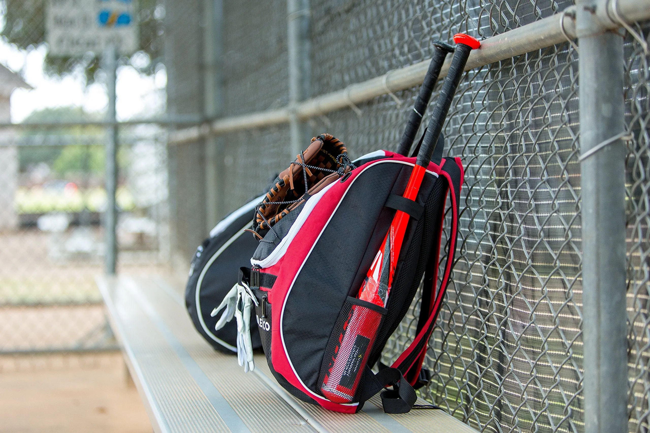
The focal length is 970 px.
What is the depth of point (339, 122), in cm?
262.8
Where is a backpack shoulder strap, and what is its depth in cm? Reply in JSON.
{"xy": [430, 281], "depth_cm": 189.9}
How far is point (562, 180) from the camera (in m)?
1.690
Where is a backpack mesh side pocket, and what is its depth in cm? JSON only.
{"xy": [350, 349], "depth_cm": 176.8}
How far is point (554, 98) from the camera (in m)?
1.695
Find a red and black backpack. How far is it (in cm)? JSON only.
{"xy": [339, 267], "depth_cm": 178.2}
